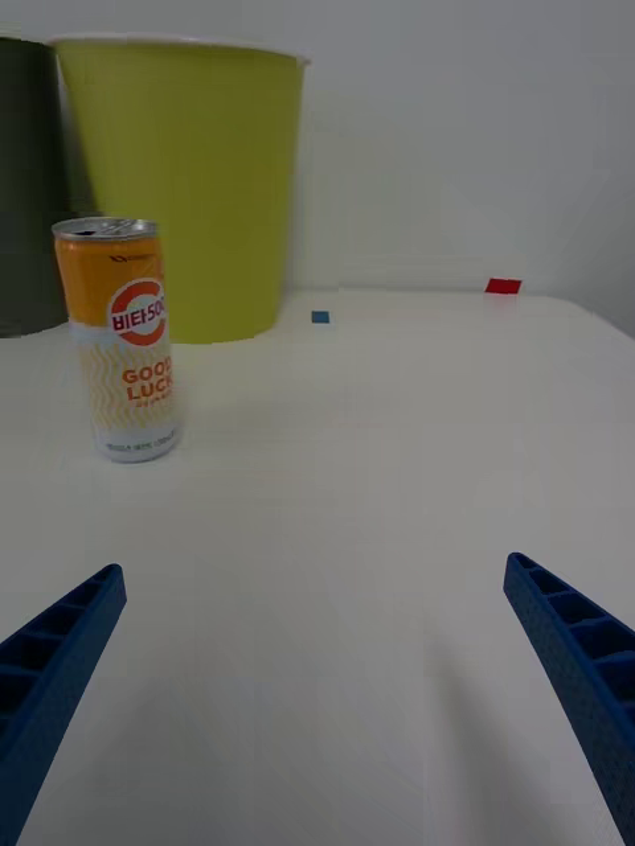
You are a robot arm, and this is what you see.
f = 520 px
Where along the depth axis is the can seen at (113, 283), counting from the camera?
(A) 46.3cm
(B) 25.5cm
(B)

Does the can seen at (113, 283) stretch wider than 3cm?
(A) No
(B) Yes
(B)

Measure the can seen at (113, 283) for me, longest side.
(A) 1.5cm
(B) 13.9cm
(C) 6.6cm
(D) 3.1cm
(B)

